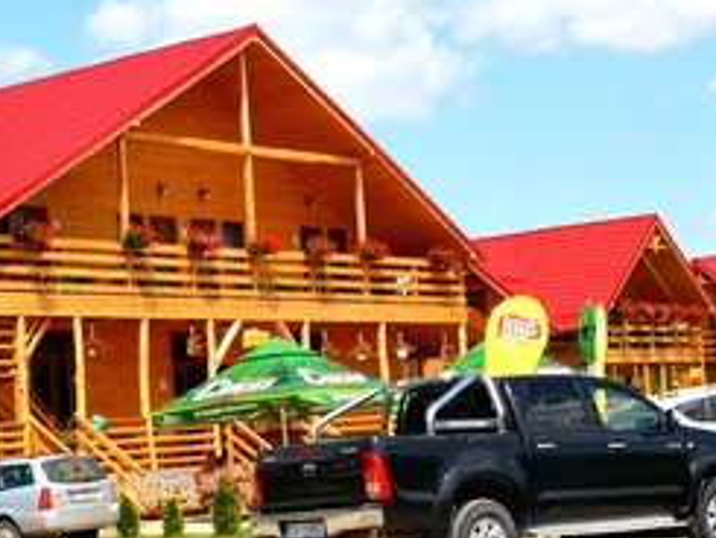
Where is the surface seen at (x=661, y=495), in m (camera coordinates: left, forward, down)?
(-2.76, 17.61, 2.06)

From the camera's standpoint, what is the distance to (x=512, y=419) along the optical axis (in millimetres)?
17025

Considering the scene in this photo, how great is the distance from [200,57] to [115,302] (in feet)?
15.5

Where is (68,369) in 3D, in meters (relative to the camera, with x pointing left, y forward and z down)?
(5.19, 35.30, 1.81)

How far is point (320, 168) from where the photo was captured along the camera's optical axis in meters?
39.2

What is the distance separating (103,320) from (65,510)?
8997 millimetres

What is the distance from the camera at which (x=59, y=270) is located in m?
31.8

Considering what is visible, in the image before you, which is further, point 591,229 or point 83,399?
point 591,229

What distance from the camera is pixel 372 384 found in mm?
26641

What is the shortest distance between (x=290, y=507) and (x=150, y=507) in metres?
15.1

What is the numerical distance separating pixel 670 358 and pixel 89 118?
60.9ft

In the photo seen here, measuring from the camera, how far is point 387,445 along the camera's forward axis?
16037 millimetres

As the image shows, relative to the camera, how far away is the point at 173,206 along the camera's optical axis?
36.7 m

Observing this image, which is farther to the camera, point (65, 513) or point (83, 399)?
point (83, 399)

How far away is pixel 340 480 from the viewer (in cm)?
1621

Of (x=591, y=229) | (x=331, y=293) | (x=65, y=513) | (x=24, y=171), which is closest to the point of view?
(x=65, y=513)

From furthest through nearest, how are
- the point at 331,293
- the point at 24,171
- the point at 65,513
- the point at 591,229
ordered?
the point at 591,229
the point at 331,293
the point at 24,171
the point at 65,513

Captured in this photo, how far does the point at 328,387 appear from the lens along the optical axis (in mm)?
26437

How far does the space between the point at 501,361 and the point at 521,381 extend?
22.6ft

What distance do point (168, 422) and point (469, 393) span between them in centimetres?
1106

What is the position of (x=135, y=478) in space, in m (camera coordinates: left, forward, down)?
(3.50, 31.07, 3.30)

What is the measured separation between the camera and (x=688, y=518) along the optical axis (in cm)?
1774

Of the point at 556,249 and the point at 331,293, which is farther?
the point at 556,249
